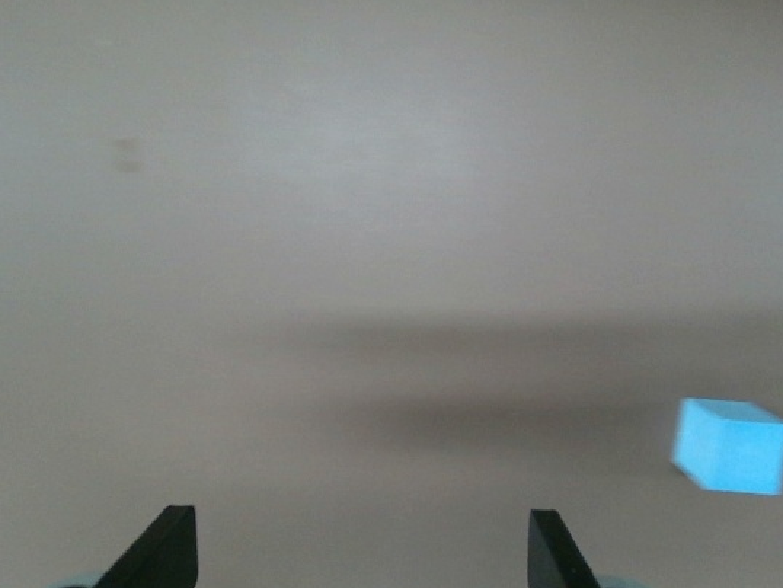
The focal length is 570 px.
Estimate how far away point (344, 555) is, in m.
0.543
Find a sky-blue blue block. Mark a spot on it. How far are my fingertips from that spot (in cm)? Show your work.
Where the fingertips would meet: pixel (365, 519), depth ~ 16.4 cm
Sky-blue blue block: pixel (731, 446), depth ~ 44.8 cm
Forward = object depth - fingertip depth = 44.8 - 16.4 = 28.4 cm
Right of the fingertips ~ 27.5 cm
Down from the fingertips ~ 5.0 cm
Straight-line distance = sqrt(forward**2 + right**2 + down**2) = sqrt(28.4**2 + 27.5**2 + 5.0**2) = 39.8 cm
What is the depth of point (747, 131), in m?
0.471
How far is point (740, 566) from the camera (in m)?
0.534
